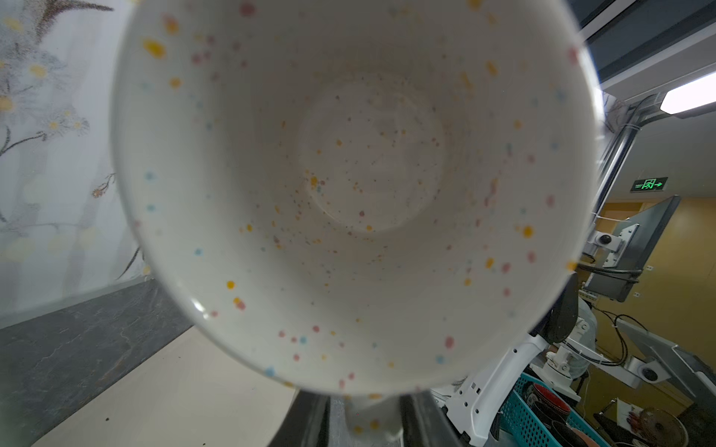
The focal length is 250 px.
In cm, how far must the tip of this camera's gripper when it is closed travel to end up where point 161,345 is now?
59.0

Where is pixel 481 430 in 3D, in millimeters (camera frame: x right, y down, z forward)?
(181, 310, 395)

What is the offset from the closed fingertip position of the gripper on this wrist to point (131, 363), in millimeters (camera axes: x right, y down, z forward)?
(-405, 180, 337)

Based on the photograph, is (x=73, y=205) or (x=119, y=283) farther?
(x=119, y=283)

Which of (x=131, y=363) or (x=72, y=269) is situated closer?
(x=131, y=363)

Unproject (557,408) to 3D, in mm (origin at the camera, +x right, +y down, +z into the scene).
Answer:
(525, 484, 687)

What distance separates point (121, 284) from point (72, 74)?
43.6 centimetres

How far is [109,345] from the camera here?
1.449 ft

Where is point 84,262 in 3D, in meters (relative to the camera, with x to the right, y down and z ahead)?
(-0.593, 0.083, 0.526)

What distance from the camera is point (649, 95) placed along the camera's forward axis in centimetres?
64.4

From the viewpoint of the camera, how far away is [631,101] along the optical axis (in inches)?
26.82

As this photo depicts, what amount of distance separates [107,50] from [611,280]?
1084mm

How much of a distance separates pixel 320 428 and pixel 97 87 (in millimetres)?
653

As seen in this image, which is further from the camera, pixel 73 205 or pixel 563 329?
pixel 73 205

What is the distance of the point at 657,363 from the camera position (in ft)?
1.89

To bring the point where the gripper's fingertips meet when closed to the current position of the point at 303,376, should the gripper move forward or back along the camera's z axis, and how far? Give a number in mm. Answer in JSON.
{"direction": "back", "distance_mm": 36}

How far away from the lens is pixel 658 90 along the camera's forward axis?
628mm

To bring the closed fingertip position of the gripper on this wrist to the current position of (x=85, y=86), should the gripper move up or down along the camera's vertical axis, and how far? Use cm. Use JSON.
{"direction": "up", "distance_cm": 26.4}

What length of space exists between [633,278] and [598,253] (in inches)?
7.21

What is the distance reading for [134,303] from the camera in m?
0.55

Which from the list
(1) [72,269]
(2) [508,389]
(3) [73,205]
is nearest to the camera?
(2) [508,389]

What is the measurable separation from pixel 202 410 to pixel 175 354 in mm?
131

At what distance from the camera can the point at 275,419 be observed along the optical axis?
1.476 ft

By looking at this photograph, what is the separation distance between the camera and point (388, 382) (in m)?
0.06

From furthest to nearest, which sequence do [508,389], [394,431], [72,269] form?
[72,269] → [508,389] → [394,431]

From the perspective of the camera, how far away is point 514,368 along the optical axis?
393 millimetres

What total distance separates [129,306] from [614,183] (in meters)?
1.22
